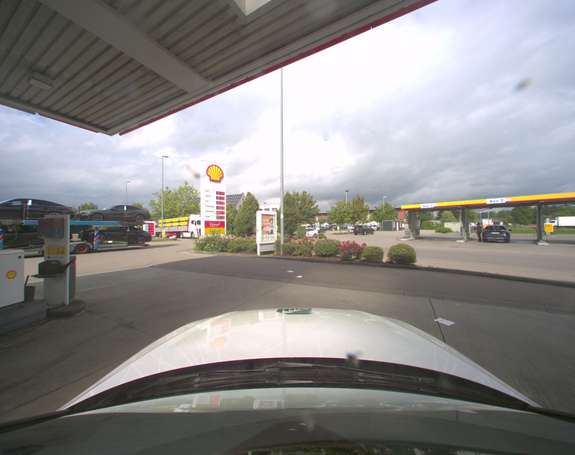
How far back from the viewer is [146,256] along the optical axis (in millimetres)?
14004

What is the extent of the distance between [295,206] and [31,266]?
2467cm

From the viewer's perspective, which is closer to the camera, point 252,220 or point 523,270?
point 523,270

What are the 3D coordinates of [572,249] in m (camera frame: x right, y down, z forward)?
(17.37, 1.43, 13.31)

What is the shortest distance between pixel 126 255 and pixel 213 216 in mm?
6272

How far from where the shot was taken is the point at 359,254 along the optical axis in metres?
9.54

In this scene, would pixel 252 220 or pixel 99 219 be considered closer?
pixel 99 219

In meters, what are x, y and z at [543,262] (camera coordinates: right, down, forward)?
(11.13, 1.60, 9.50)

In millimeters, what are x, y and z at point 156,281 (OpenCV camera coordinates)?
(-4296, 1718, 6832)

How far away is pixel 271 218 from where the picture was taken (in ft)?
45.5

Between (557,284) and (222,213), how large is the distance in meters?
18.0

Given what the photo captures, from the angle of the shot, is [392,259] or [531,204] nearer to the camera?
[392,259]

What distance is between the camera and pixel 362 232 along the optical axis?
35.0 m

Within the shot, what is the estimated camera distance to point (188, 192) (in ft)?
208

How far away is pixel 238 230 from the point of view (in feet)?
110

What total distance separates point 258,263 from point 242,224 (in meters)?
23.8

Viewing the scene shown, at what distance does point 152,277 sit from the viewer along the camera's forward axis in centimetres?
732

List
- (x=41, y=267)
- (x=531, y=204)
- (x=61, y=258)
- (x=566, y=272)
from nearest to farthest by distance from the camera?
1. (x=41, y=267)
2. (x=61, y=258)
3. (x=566, y=272)
4. (x=531, y=204)

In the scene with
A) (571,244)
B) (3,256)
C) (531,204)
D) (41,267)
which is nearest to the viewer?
(3,256)

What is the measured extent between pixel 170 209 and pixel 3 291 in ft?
247

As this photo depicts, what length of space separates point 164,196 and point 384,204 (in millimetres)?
64746

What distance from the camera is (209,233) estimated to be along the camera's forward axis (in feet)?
57.0

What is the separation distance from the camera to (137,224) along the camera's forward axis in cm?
1802
